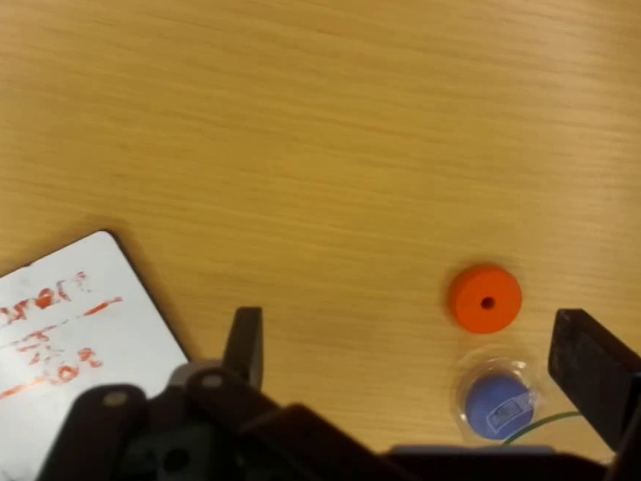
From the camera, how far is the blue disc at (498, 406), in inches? Approximately 11.8 in
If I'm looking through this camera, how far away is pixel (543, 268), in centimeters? Approximately 29.1 cm
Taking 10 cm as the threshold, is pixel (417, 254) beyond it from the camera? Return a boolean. True
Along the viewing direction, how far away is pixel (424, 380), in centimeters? Approximately 30.5 cm
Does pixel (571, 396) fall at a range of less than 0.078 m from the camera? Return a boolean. False
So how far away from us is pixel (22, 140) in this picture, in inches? Approximately 9.9 in
